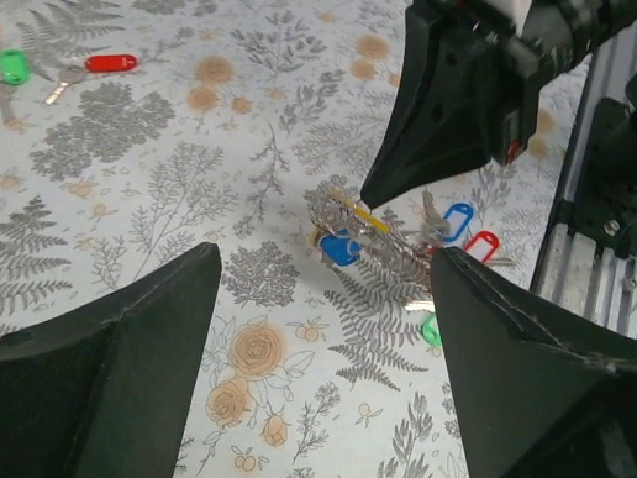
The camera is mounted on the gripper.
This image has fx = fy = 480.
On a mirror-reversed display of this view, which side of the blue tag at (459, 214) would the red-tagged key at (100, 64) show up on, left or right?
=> Right.
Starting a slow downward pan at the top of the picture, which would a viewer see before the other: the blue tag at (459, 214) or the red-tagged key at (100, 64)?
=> The red-tagged key.
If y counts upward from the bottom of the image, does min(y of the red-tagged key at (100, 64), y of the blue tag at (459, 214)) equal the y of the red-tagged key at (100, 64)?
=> No.
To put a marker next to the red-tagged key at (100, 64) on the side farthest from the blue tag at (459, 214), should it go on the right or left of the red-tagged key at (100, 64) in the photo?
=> Left.
